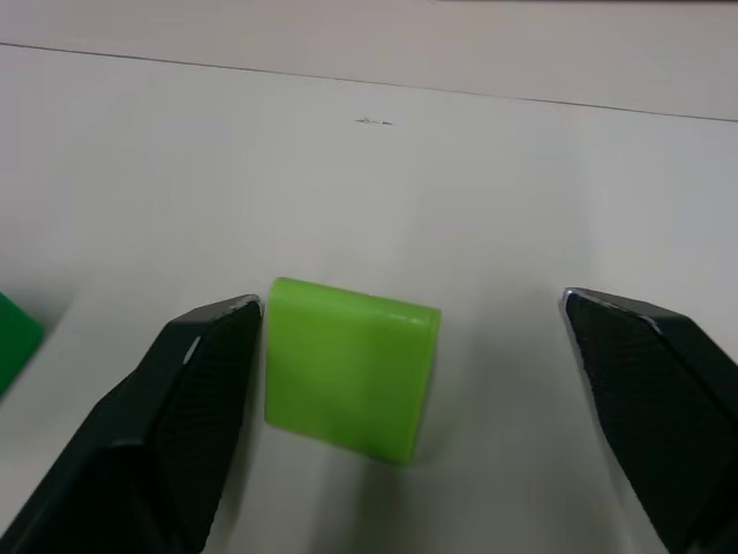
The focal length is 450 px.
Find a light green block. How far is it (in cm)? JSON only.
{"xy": [349, 366], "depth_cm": 7.9}
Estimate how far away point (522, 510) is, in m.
0.079
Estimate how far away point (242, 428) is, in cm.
8.8
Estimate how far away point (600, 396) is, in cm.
8.4
